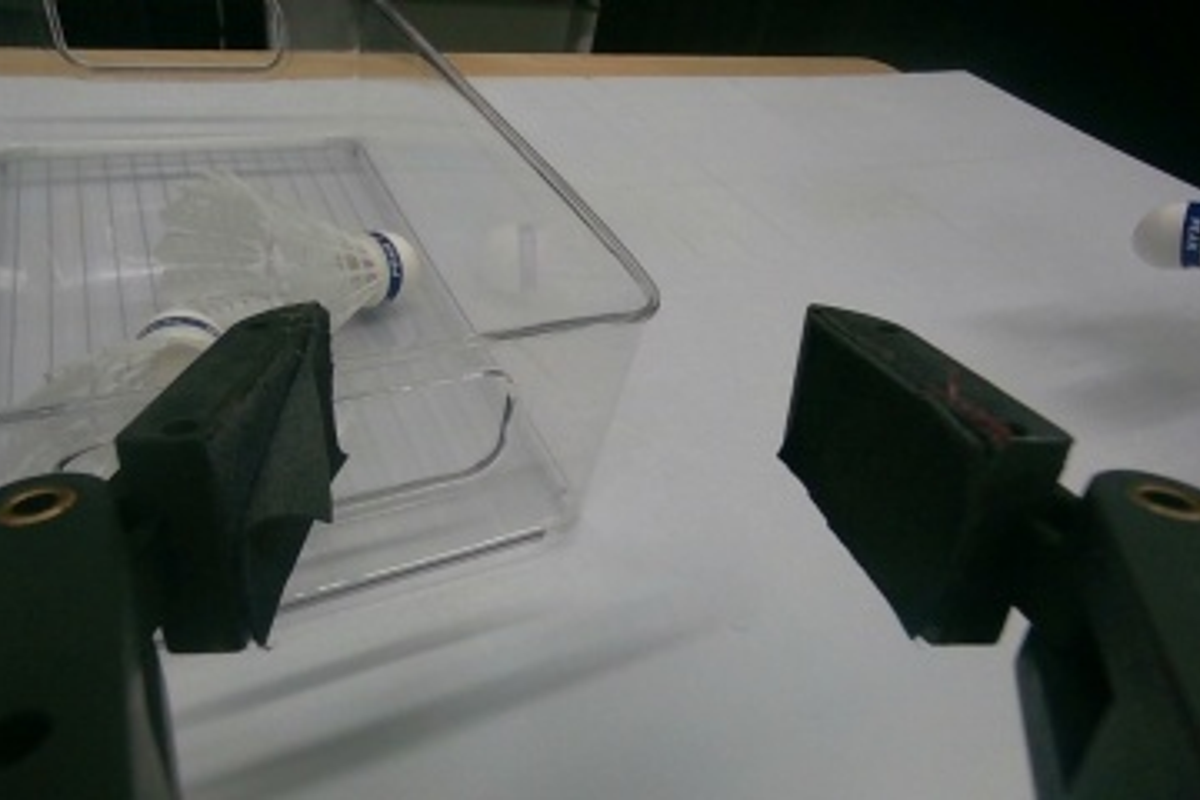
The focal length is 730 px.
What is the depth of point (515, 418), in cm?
16.2
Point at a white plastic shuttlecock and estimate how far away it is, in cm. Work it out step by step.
Location: (1181, 238)
Opposite edges: (1183, 205), (1183, 265)
Apparent size = 265 - 205 = 60 px
True size ≈ 2.3 cm
Depth = focal length · true size / apparent size = 730 · 2.3 / 60 = 28.0 cm
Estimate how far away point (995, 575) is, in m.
0.078
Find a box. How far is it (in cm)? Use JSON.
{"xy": [18, 145], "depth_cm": 31.2}
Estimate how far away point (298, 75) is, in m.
0.352
